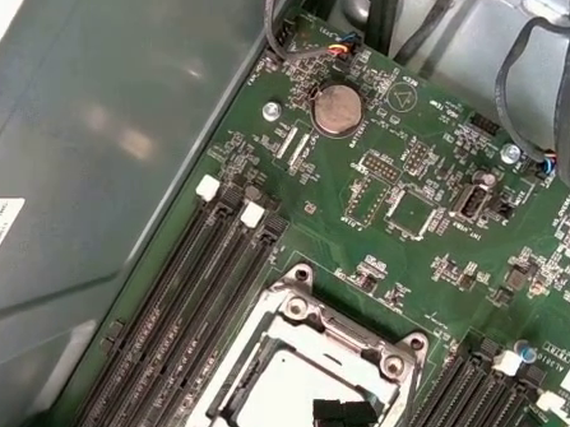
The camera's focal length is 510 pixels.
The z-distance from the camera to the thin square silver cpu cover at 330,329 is twenty-one centimetres.
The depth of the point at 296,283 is twenty-one centimetres.
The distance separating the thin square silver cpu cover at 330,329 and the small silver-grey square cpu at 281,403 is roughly four centimetres.
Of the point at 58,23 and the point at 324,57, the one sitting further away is the point at 324,57.
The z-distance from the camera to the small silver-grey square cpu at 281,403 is twenty-one centimetres.
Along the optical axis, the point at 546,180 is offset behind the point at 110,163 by six centimetres.
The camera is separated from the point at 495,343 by nineteen centimetres.
